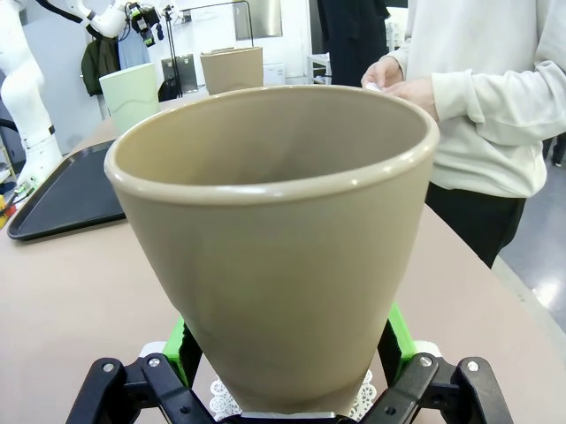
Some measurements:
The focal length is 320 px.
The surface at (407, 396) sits 7 cm from the camera.
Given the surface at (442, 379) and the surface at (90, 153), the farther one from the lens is the surface at (90, 153).
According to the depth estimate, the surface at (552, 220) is 170 cm from the camera.
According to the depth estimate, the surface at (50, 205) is 40 cm from the camera.
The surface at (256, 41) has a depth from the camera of 364 cm.
